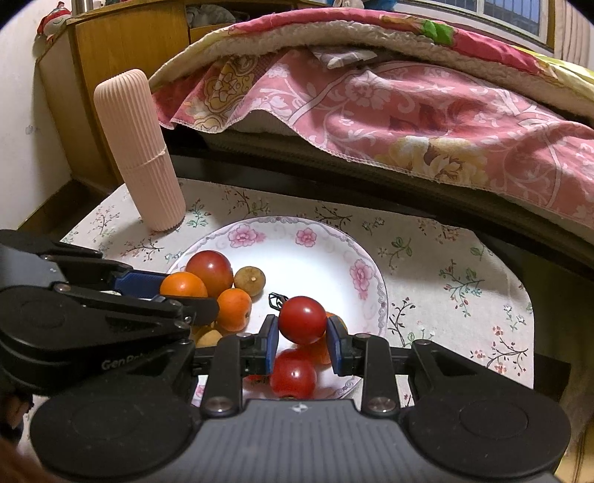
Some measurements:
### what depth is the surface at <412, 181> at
232 mm

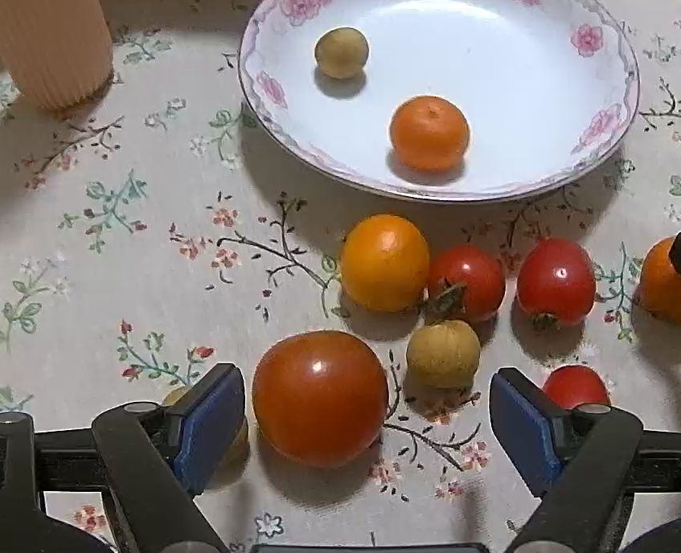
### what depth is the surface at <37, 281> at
231 mm

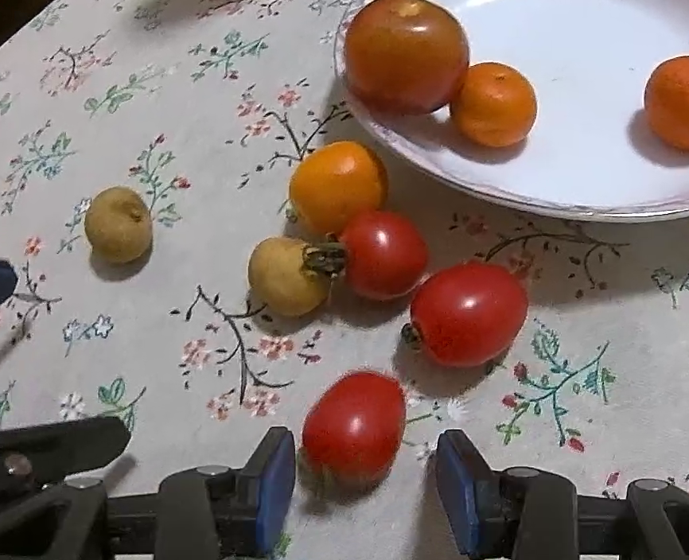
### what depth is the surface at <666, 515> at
73 mm

